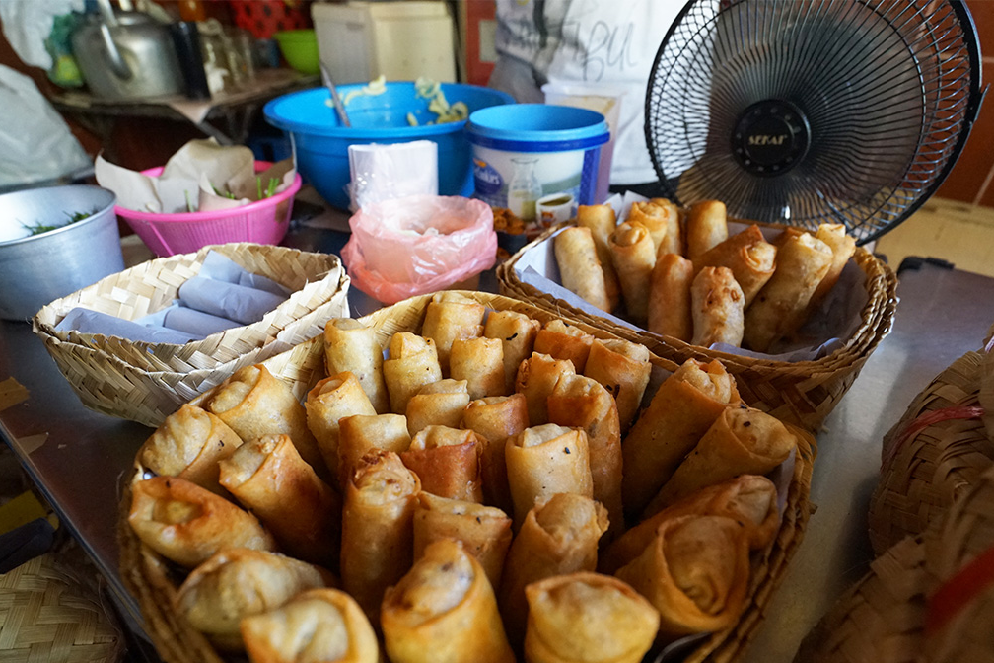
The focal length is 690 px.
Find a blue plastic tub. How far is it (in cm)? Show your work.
Position in the image: (379, 129)
Edges: (267, 122), (512, 101)
Size in pixels = √((512 − 267)² + (122 − 101)²) = 246 px
Physical size ≈ 31.7 cm
Depth = focal length × physical size ÷ size in pixels = 690 × 31.7 ÷ 246 = 88.9 cm
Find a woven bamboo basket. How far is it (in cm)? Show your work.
Position in the image: (752, 375)
Edges: (501, 290), (863, 361)
Size in pixels = √((863 − 501)² + (361 − 290)²) = 369 px
Physical size ≈ 27.8 cm
Depth = focal length × physical size ÷ size in pixels = 690 × 27.8 ÷ 369 = 52.0 cm
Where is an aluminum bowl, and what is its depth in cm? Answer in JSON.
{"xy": [23, 254], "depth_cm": 64.1}
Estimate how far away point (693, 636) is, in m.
0.342
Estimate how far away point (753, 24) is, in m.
0.620
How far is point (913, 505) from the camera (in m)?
0.436
